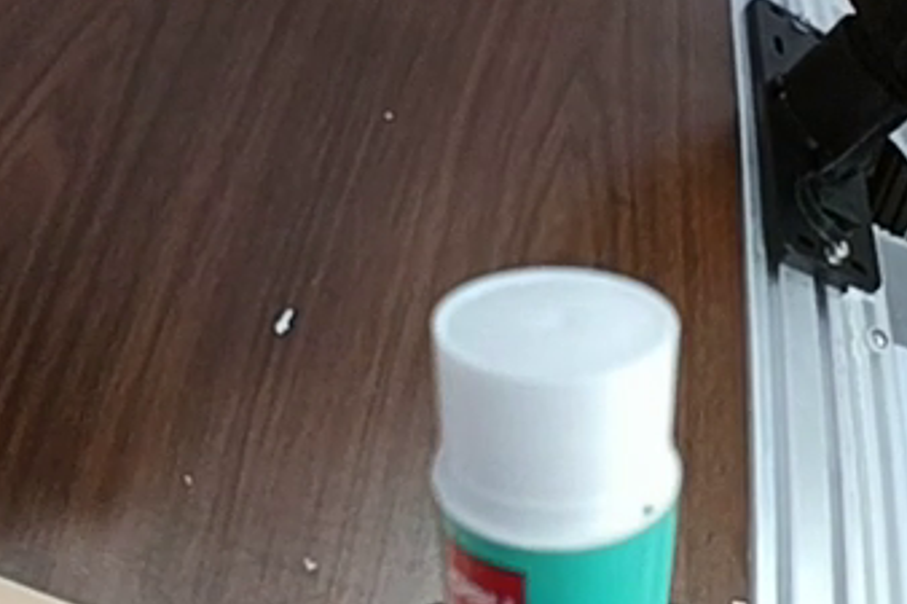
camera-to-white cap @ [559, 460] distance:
5.9 cm
